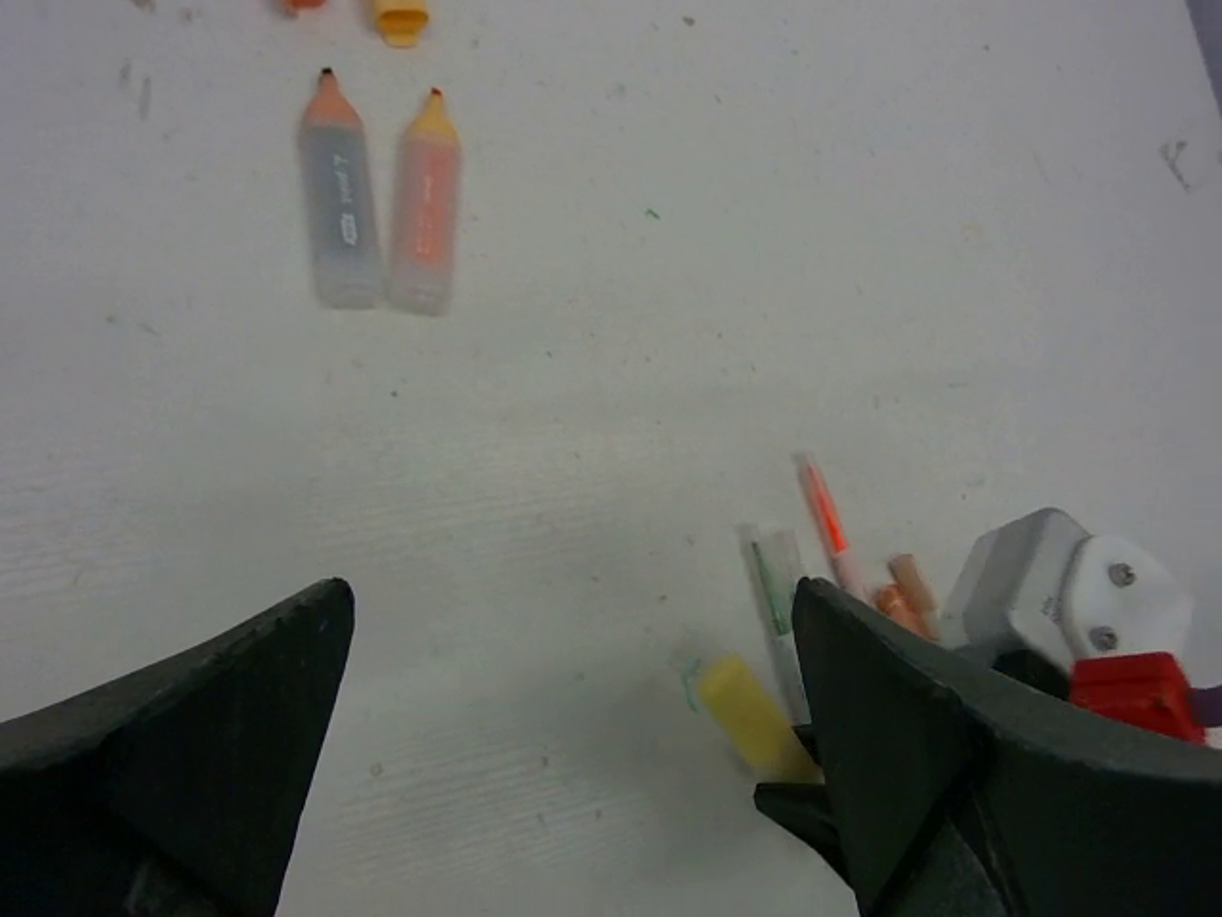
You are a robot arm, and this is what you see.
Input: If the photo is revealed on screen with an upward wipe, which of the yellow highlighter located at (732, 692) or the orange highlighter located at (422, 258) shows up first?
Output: the yellow highlighter
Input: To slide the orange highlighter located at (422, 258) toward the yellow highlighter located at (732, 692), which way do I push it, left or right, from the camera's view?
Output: right
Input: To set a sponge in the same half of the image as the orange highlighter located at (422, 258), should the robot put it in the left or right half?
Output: left
